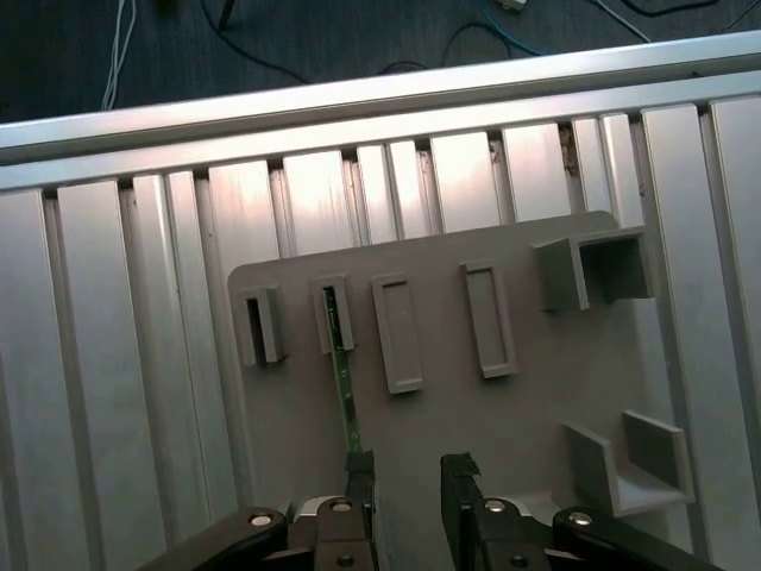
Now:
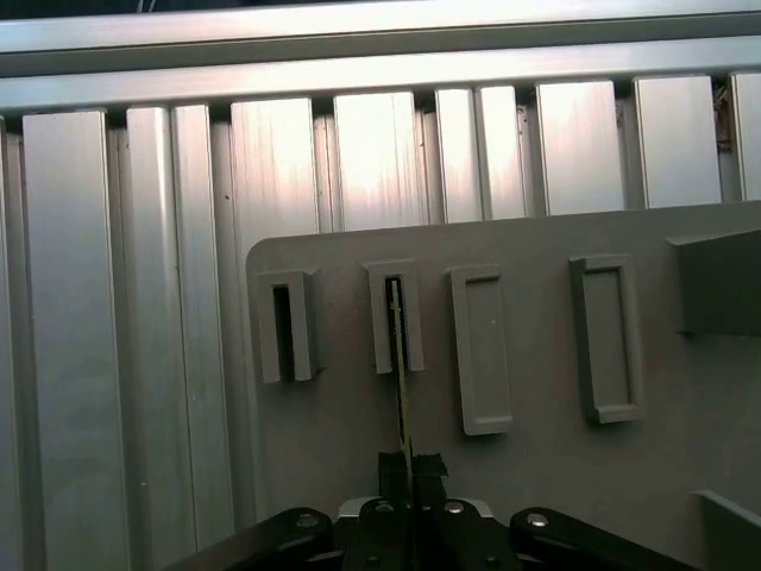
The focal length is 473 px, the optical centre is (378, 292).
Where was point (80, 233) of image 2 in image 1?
[105, 270]
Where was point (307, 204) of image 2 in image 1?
[269, 236]
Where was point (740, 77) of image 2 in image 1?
[578, 123]
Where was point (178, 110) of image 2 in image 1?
[170, 175]
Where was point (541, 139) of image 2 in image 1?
[436, 176]
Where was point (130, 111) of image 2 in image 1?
[135, 178]
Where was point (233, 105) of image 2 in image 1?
[210, 169]
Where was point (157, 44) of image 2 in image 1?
[151, 128]
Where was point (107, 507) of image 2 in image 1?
[140, 466]
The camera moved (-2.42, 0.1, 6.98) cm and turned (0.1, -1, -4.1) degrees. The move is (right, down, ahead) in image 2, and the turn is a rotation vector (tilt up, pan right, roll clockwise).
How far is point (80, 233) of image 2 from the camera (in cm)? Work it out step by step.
Match in image 1: (105, 270)
Lens distortion: small
Without the rotation = (105, 270) rotated by (-0.1, 1, 4.1) degrees = (118, 252)
Parallax in x = 118 − 80 = 38 px
Pixels from centre = 118 − 378 = -260 px
Depth = (focal length × move right − pixels from centre × move ahead) ÷ parallax = (473 × (-2.42) − (-260) × 6.98) ÷ 38 = (-1144.66 − (-1814.8)) ÷ 38 = 670.14 ÷ 38 = 17.6 cm
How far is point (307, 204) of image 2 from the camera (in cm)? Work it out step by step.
Match in image 1: (269, 236)
Lens distortion: small
Without the rotation = (269, 236) rotated by (-0.1, 1, 4.1) degrees = (282, 230)
Parallax in y = 230 − 204 = 26 px
Pixels from centre = 230 − 292 = -62 px
Depth = (focal length × move down − pixels from centre × move ahead) ÷ parallax = (473 × 0.1 − (-62) × 6.98) ÷ 26 = (47.3 − (-432.76)) ÷ 26 = 480.06 ÷ 26 = 18.5 cm
